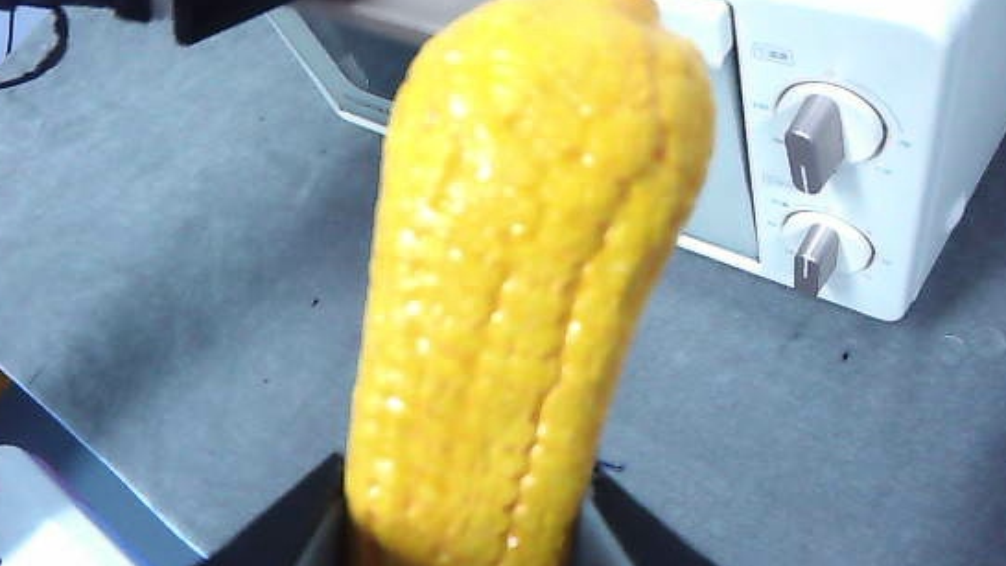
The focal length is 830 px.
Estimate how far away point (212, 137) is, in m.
0.649
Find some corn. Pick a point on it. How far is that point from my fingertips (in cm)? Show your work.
Where the fingertips would meet: pixel (458, 472), depth ≈ 13.4 cm
Corn: pixel (551, 131), depth ≈ 8.7 cm
Forward = object depth - fingertip depth = 8.7 - 13.4 = -4.7 cm
Right of the fingertips ≈ 1.0 cm
Down from the fingertips ≈ -4.5 cm
Straight-line distance = √(forward² + right² + down²) = √((-4.7)² + 1.0² + (-4.5)²) = 6.6 cm
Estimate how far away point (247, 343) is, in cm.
53.4
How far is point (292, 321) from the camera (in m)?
0.530
